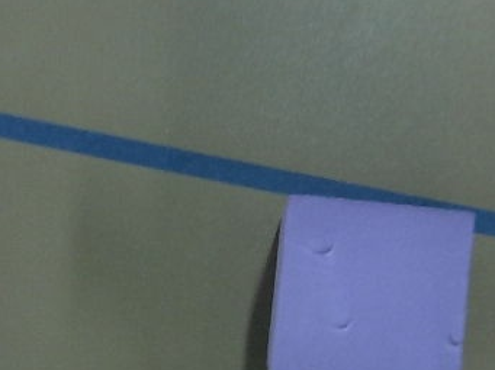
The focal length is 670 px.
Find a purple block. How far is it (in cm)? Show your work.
Position in the image: (372, 273)
Opposite edges: (276, 287), (465, 305)
Span in pixels = sqrt((465 - 276)^2 + (305 - 287)^2) = 190 px
Real span ≈ 6.1 cm
Distance = focal length * real span / span in pixels = 670 * 6.1 / 190 = 21.5 cm
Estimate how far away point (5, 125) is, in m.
0.27
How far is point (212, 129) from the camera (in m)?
0.27
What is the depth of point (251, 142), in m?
0.27
